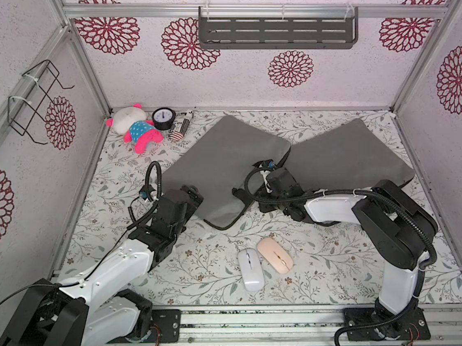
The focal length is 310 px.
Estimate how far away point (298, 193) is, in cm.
77.0
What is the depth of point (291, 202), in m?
0.751
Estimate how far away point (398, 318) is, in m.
0.617
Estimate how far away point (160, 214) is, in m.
0.670
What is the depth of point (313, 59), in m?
1.114
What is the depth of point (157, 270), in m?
0.844
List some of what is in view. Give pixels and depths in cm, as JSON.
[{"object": "pink computer mouse", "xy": [273, 253], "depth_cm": 85.0}, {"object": "pink white plush toy", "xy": [132, 122], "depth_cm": 110.1}, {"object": "white computer mouse", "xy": [251, 266], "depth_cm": 82.7}, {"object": "black round gauge", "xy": [163, 117], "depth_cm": 117.7}, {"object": "small striped tool", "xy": [177, 134], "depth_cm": 111.4}]
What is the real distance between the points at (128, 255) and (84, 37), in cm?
79.2
